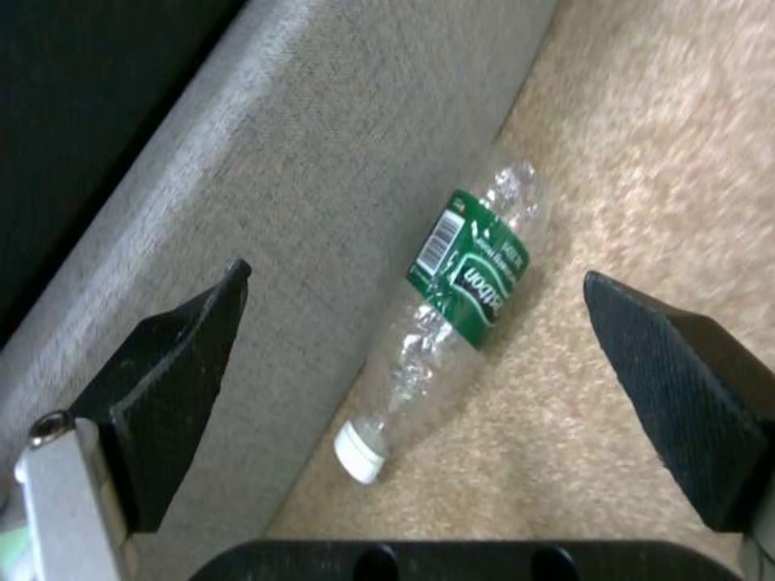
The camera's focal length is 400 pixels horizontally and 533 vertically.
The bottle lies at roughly 22.7 centimetres from the camera.
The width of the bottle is 5.8 centimetres.
